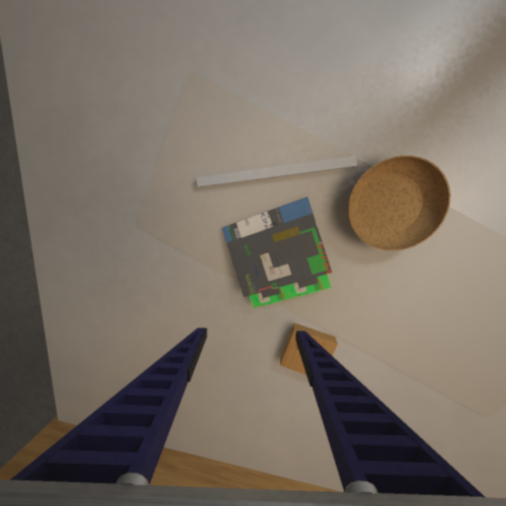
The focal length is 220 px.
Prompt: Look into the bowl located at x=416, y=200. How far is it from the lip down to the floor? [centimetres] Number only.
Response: 2.2

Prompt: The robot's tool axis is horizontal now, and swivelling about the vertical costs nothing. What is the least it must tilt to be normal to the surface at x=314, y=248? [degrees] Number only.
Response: 79

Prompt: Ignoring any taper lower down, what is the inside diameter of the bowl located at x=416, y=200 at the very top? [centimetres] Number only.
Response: 10.7

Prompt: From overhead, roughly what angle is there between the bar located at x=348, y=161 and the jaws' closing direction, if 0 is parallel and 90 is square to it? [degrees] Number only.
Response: 8

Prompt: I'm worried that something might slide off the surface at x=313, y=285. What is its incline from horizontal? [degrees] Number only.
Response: 0

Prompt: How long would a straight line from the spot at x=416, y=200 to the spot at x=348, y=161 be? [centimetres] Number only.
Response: 9.9

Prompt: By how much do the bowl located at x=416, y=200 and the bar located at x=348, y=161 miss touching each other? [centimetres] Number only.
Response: 1.6

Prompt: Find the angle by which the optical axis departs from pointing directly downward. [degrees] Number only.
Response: 16

